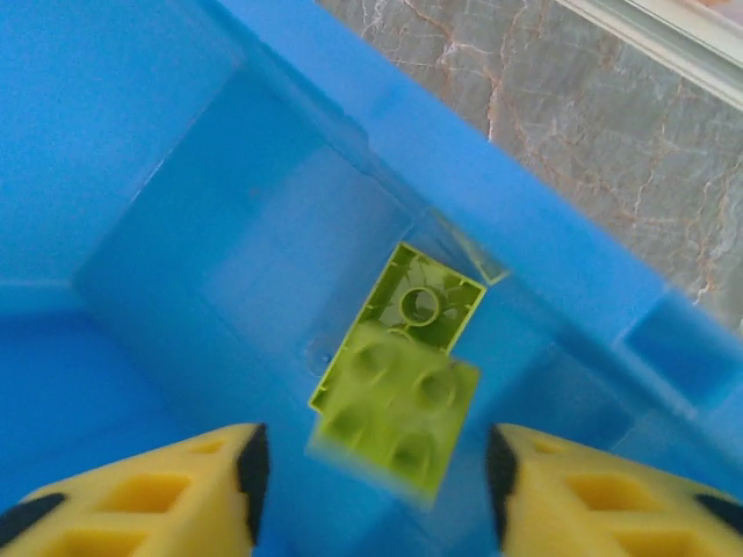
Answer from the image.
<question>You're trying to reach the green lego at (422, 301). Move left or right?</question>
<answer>Right</answer>
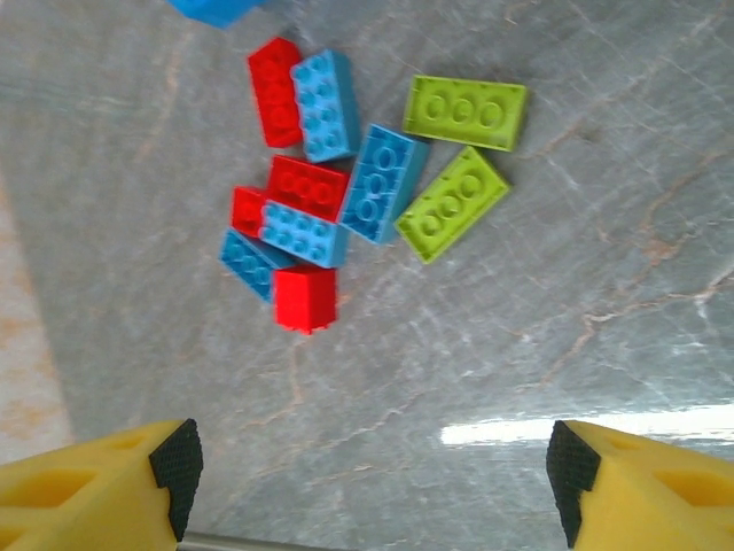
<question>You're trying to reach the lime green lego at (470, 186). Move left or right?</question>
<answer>Right</answer>
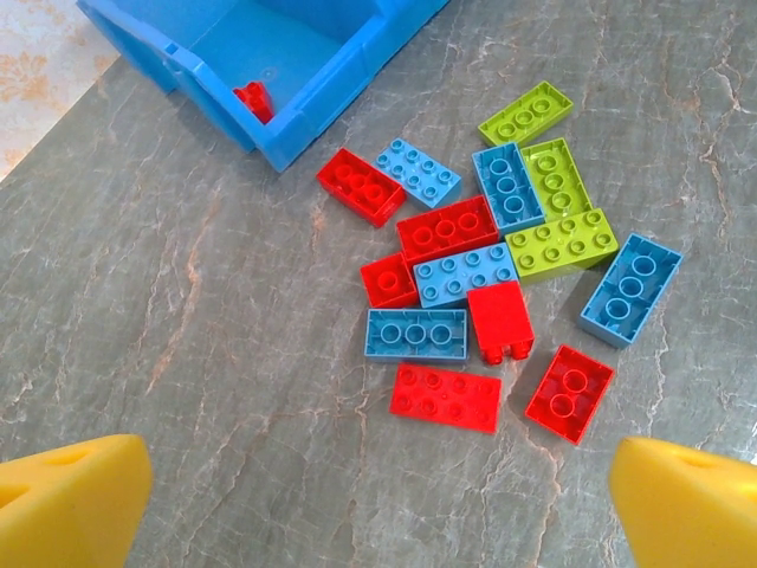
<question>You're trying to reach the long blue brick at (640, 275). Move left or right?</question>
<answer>Right</answer>
